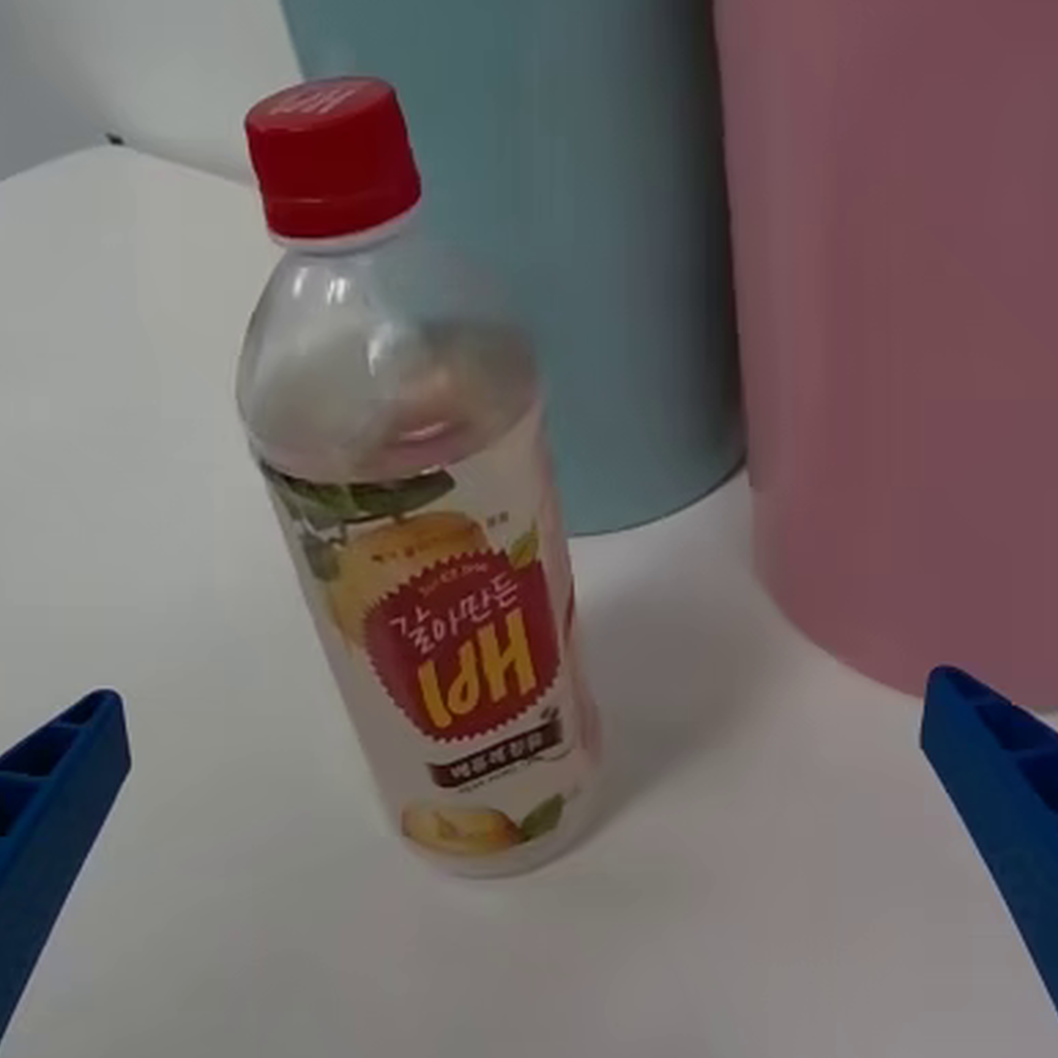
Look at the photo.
quick q: the bottle or the red cap at pixel (323, 159), which is smaller in real life? -> the red cap
What should the robot do to move the red cap at pixel (323, 159) to where the pink bin at pixel (955, 110) is? Give the distances along the camera's left/right, up/down and forward/back. -> 12 centimeters right, 2 centimeters up, 2 centimeters forward
If the pink bin at pixel (955, 110) had to go to where the bottle at pixel (400, 438) is, what would the move be in the camera's left/right, up/down and forward/back directions? -> 11 centimeters left, 7 centimeters down, 0 centimeters back
